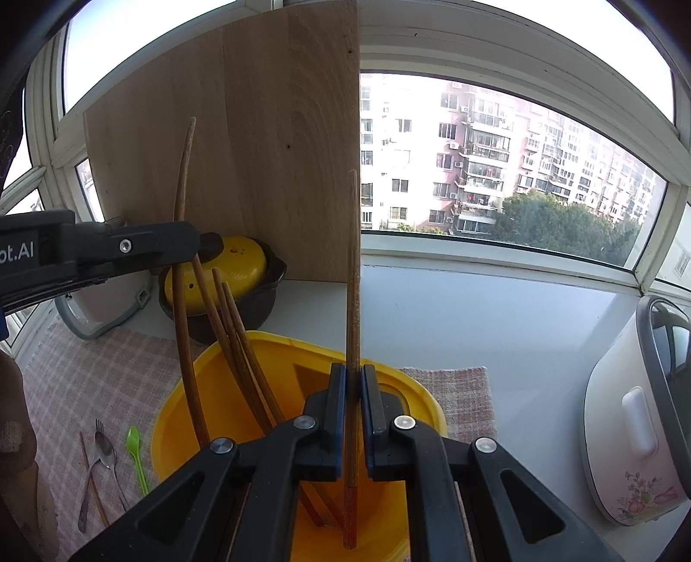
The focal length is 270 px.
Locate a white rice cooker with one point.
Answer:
(635,415)

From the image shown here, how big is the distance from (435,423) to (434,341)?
22.2 centimetres

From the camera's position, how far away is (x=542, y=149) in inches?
12.03

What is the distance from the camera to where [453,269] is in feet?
1.423

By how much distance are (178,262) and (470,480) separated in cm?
13.4

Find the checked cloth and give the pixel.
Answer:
(99,376)

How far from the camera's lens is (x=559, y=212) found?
372 millimetres

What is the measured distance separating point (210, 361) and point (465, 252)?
0.436m

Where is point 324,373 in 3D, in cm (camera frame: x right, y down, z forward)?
(-1.4, 4.4, 15.9)

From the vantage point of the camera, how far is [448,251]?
441 mm

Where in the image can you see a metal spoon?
(105, 445)

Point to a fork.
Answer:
[98, 426]

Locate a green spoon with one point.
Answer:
(134,441)

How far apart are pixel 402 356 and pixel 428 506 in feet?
0.882

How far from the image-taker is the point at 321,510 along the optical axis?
17.7cm

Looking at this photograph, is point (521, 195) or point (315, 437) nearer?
point (315, 437)

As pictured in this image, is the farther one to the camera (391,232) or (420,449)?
(391,232)

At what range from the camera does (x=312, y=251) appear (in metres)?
0.386

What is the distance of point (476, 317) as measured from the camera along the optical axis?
353mm

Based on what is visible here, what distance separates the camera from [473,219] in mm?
426

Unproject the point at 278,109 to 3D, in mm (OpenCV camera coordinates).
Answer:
(-85, -234, 256)

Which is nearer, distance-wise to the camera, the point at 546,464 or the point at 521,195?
the point at 546,464

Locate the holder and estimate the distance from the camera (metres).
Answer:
(182, 432), 0.121 metres
